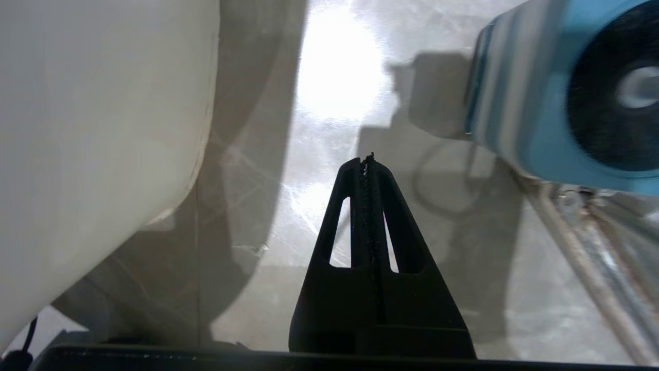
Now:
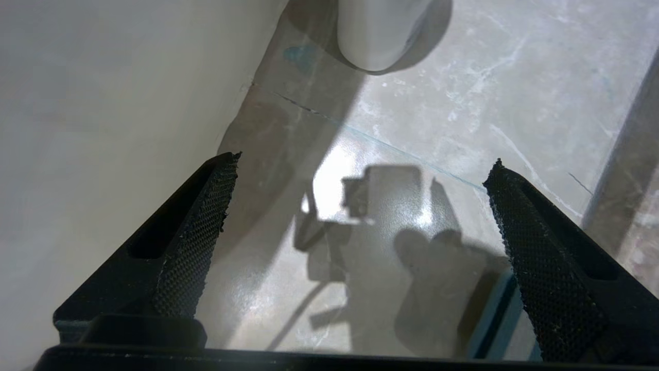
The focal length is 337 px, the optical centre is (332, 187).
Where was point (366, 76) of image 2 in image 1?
out of view
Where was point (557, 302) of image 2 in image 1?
on the gripper
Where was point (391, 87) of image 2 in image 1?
out of view
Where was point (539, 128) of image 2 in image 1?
out of view
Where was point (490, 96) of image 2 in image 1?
out of view
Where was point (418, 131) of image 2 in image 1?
out of view
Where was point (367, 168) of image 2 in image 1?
out of view
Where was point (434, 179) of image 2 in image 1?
out of view
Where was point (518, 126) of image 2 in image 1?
out of view
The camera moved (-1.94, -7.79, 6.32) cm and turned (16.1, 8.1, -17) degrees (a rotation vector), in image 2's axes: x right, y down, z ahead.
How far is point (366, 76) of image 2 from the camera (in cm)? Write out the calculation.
In image 1: out of view, so can't triangulate
Estimated depth ≈ 29.1 cm
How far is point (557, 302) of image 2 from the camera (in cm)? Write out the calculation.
In image 1: it moves with the camera, so can't triangulate
Estimated depth ≈ 7.9 cm
